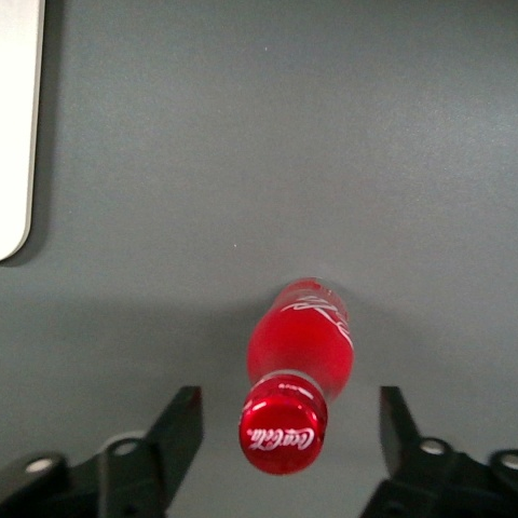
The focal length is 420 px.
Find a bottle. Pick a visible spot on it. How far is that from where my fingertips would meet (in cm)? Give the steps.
Where the fingertips would meet: at (285, 402), depth ≈ 15.5 cm
Bottle: at (300, 355), depth ≈ 17.4 cm
Forward = object depth - fingertip depth = 17.4 - 15.5 = 1.9 cm
Right of the fingertips ≈ 0.5 cm
Down from the fingertips ≈ -1.3 cm
Straight-line distance = sqrt(forward^2 + right^2 + down^2) = sqrt(1.9^2 + 0.5^2 + (-1.3)^2) = 2.4 cm
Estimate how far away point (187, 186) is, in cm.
30.5
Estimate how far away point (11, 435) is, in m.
0.323
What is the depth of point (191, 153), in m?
0.303
